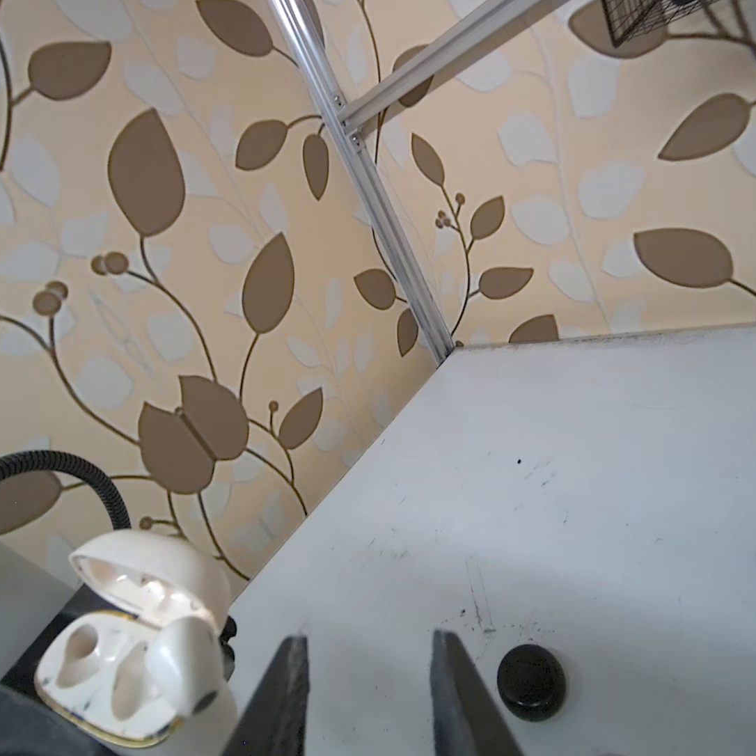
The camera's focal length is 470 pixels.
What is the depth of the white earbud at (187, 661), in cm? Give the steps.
Real span ≈ 1.9 cm
Edges: (162, 628), (214, 698)
Span in pixels = √((214 - 162)² + (698 - 628)²) = 87 px
Depth = focal length · real span / span in pixels = 470 · 1.9 / 87 = 10.3 cm
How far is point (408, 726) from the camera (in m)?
0.38
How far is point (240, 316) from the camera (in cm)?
69.6
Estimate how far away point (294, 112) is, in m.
0.75
